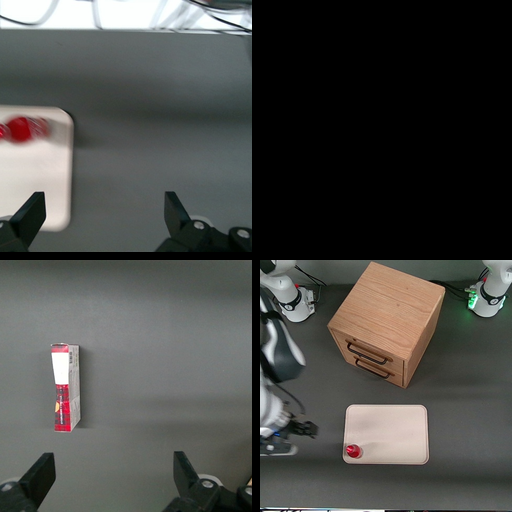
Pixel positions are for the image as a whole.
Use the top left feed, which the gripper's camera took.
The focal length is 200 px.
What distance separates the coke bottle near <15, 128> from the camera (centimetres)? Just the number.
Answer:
31.5
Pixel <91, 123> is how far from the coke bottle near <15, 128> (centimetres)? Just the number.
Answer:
16.3
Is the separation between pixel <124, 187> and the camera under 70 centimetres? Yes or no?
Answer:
Yes
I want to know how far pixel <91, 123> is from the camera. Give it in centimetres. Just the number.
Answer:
44.4
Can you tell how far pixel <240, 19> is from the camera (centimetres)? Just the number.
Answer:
46.0
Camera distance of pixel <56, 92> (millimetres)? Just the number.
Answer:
439
